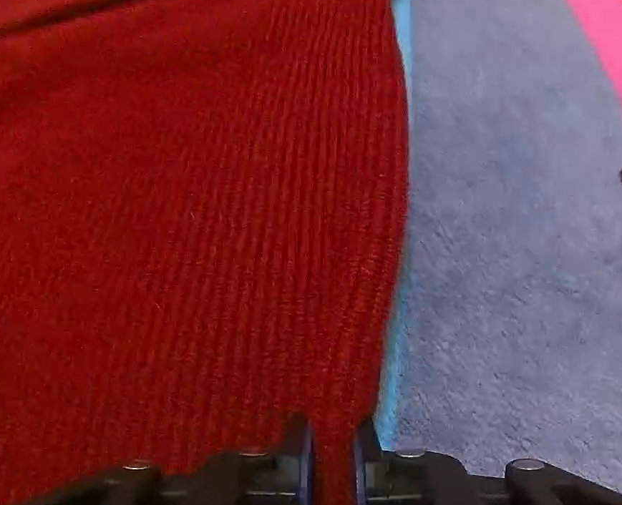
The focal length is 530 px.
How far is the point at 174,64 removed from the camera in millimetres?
298

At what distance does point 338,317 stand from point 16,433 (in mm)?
116

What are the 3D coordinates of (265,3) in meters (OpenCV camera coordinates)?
(-0.030, -0.164, 0.325)

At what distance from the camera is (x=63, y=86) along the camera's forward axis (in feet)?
0.990

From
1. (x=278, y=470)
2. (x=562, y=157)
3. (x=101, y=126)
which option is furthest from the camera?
(x=101, y=126)

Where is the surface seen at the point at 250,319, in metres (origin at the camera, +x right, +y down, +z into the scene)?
(-0.020, 0.022, 0.174)

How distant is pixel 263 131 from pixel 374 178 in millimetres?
64

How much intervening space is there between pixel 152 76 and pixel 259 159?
0.359 ft

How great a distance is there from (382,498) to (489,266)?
14.1 cm

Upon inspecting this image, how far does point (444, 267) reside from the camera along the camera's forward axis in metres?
0.209

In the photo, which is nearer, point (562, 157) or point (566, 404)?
point (566, 404)

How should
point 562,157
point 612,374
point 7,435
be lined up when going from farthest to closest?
point 562,157 > point 612,374 > point 7,435

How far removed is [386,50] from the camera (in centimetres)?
28.2

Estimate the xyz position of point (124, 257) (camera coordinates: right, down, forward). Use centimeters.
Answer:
(-7.0, 0.1, 19.4)

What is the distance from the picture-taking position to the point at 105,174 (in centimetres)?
24.7

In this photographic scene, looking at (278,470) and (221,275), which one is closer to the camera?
(278,470)

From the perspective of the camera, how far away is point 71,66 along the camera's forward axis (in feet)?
1.022

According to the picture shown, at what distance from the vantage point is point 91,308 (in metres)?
0.181

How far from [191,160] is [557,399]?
7.42 inches

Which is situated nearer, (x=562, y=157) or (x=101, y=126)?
(x=562, y=157)

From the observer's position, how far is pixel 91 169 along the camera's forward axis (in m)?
0.253

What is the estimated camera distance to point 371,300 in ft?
0.582

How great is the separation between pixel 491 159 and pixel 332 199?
8.6 cm
